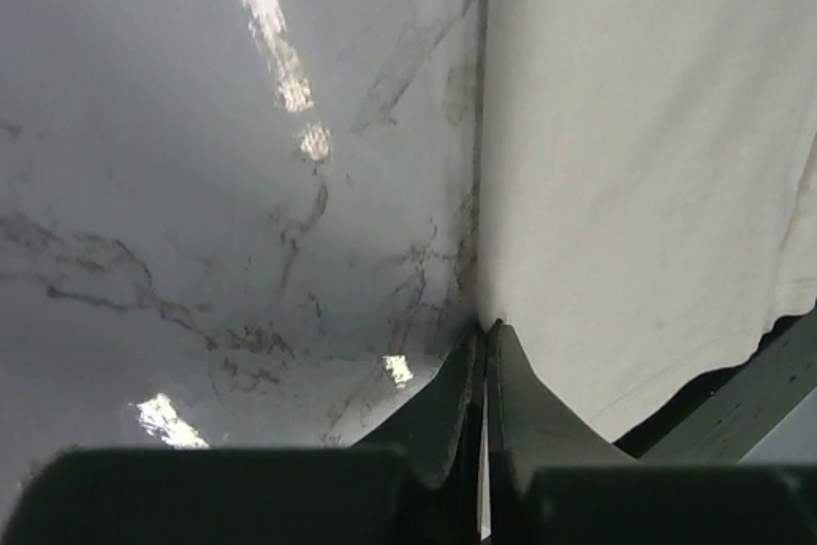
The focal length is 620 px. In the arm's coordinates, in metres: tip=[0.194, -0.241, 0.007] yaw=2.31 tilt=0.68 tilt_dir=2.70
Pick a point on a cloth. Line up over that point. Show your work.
Cloth: at (727, 62)
Going straight down, the gripper lands at: (479, 335)
Error right in the image ≈ 0.076 m
Error up in the image ≈ 0.051 m
Image right, in the arm's axes = (cos(yaw), sin(yaw)) = (cos(2.31), sin(2.31)) = (-0.674, 0.739)
Image up, in the arm's axes = (-sin(yaw), cos(yaw)) = (-0.739, -0.674)
Move = error right * image right + error up * image up = 0.076 * (-0.674, 0.739) + 0.051 * (-0.739, -0.674) = (-0.089, 0.022) m
Target = tip + move = (0.194, -0.241) + (-0.089, 0.022) = (0.105, -0.219) m
Length of the move = sqrt((-0.089)^2 + 0.022^2) = 0.092 m
Lined up to begin with (within 0.02 m)? 0.092 >= 0.02, so no
